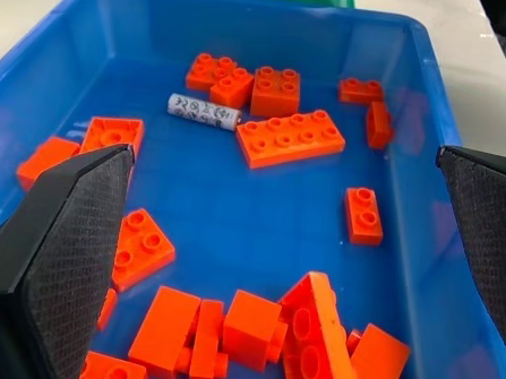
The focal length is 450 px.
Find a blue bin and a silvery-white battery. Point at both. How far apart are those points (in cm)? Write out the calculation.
Blue bin: at (113, 50), depth ≈ 33.0 cm
Silvery-white battery: at (206, 112), depth ≈ 27.8 cm
Gap in the image plane ≈ 8.8 cm
Depth gap = 33.0 - 27.8 = 5.2 cm
Total distance = √(gap in the image plane² + depth gap²) = √(8.8² + 5.2²) = 10.2 cm
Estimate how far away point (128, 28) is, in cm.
32.1
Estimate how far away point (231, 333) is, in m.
0.16
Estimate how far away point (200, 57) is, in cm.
32.0
